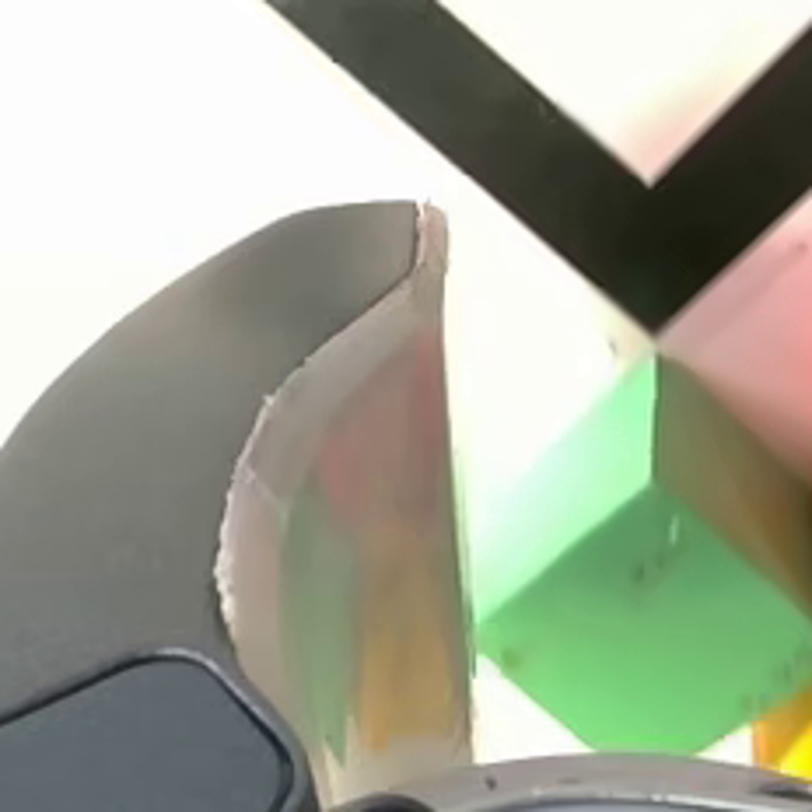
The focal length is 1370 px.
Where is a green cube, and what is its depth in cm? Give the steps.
Location: (649, 596)
Opposite edges: (540, 463), (778, 701)
Size in the image = sqrt((778 - 540)**2 + (701 - 463)**2) = 337 px
Physical size ~ 5.1 cm
Depth = focal length * physical size / size in the image = 1370 * 5.1 / 337 = 20.7 cm
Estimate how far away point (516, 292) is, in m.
0.216
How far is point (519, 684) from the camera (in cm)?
20.0
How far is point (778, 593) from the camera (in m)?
0.186
